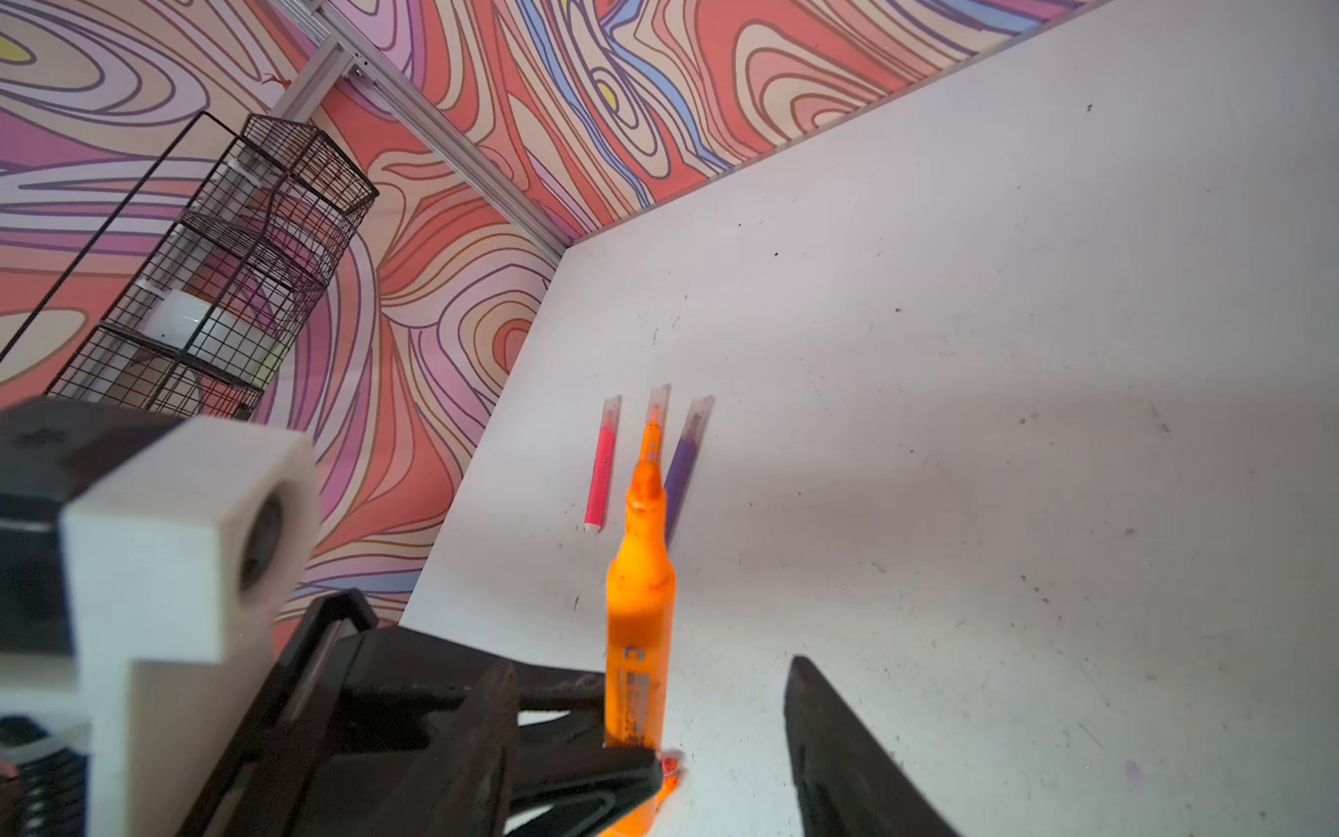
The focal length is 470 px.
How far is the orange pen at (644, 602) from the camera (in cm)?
10.5
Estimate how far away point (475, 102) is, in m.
0.65
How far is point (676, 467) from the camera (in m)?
0.38
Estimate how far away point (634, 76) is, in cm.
53.7
